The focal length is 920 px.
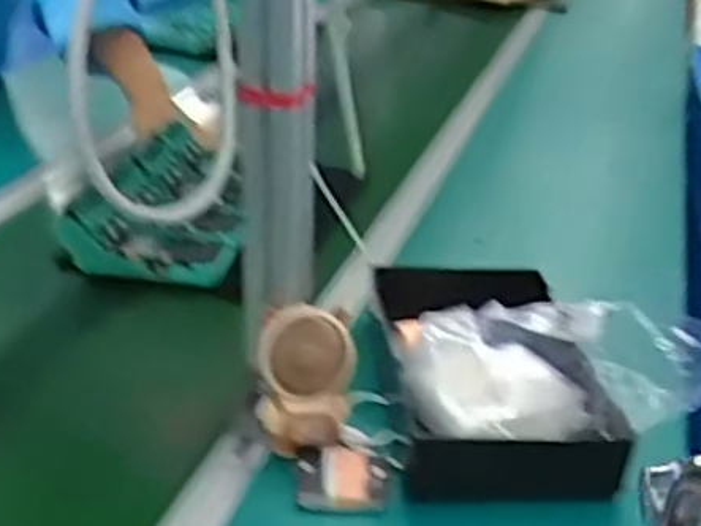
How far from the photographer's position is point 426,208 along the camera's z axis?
2283 mm

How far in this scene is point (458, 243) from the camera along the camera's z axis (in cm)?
234.8

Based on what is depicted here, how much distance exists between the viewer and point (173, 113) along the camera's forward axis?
1289 mm

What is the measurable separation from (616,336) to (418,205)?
1.57m

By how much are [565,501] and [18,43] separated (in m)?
0.98

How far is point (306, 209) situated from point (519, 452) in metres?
0.25

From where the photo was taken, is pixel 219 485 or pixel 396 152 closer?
pixel 219 485

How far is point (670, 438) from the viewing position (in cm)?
67.1

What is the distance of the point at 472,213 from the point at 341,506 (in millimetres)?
1746

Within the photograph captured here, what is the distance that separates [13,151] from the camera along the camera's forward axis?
4.536ft

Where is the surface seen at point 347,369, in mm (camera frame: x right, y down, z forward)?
(-2, 78, 673)

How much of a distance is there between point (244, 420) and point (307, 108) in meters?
0.26

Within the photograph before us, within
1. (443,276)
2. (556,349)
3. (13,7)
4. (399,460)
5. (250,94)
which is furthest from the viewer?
(13,7)

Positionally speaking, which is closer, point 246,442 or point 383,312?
point 246,442

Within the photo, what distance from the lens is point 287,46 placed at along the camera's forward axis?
60.3 centimetres

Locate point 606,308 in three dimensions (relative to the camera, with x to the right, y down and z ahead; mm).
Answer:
(195, 34, 704)

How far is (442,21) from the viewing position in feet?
6.61

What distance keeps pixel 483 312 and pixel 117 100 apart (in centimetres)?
72.7

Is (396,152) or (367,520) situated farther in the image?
(396,152)

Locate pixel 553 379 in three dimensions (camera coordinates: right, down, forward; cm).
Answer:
(16.2, 9.3, 74.2)

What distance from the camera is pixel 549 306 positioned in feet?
2.33

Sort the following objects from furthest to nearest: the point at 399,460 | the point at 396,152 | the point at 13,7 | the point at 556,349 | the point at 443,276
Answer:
the point at 396,152 > the point at 13,7 > the point at 443,276 > the point at 556,349 > the point at 399,460

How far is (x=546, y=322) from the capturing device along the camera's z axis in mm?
731
